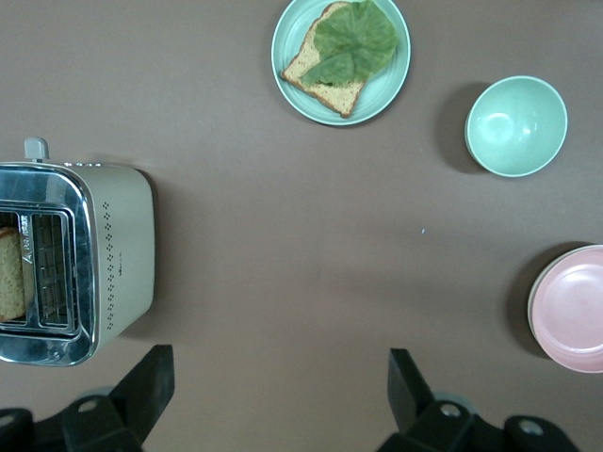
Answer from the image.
<question>distance from the beige plate @ <531, 303> to the pink plate @ <573, 309>? Tell me briefly.</question>
<answer>roughly 7.2 centimeters</answer>
<question>Estimate the distance that separates pixel <314, 363> and pixel <134, 16>. Tell me briefly.</question>
<answer>The distance is about 61.7 centimeters.</answer>
<question>How far away from the viewer does pixel <134, 16> sit? Tell me briefly.</question>
<answer>Maybe 54.2 centimeters.</answer>
